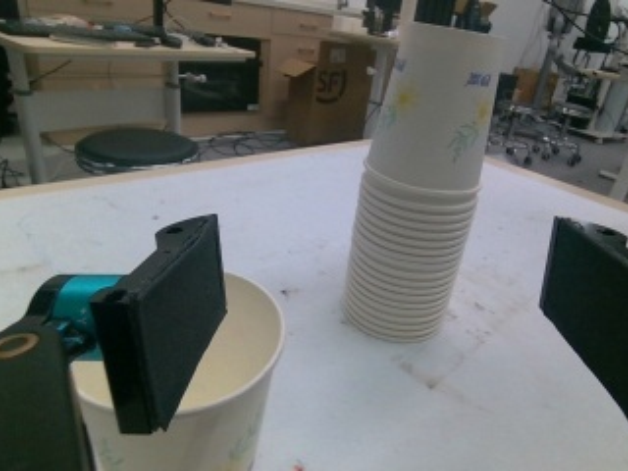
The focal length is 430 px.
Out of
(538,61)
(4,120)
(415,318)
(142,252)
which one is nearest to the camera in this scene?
(415,318)

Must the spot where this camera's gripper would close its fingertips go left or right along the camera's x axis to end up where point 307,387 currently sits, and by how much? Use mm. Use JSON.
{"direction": "left", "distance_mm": 21}

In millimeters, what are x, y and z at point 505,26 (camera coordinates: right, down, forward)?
(1951, -2133, 4181)

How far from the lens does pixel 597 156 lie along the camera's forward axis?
3634 mm

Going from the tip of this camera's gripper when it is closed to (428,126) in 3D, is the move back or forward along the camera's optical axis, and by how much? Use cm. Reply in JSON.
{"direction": "forward", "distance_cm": 10.2}

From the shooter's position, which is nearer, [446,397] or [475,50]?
[475,50]

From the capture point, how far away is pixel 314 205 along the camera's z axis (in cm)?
44.7

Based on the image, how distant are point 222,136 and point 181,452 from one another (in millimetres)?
2852

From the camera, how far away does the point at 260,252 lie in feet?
1.16

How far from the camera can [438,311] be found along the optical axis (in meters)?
0.27

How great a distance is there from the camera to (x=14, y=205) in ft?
1.26

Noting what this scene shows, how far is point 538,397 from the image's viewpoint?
0.783 ft

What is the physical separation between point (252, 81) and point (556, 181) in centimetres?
249.8

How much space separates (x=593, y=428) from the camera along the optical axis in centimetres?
22.1

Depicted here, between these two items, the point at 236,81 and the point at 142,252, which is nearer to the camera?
the point at 142,252

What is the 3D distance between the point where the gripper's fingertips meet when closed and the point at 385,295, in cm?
15.1

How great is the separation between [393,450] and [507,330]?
138 millimetres

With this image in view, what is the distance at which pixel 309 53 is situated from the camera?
9.703 ft

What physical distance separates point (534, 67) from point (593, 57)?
0.75 m

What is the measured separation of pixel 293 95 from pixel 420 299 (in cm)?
268.4

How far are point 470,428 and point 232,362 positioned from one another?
0.13m

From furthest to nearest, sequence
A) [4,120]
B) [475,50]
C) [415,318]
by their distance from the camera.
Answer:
[4,120], [415,318], [475,50]

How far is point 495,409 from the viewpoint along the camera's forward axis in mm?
229

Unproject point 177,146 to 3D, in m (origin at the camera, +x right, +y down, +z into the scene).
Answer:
(-0.384, -0.254, 1.238)

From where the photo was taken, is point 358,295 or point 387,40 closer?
point 358,295

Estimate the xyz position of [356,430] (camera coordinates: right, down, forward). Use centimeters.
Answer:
(2.1, 9.7, 21.0)

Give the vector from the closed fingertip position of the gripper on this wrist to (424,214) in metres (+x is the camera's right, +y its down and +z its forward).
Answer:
(0.043, -0.019, 0.118)
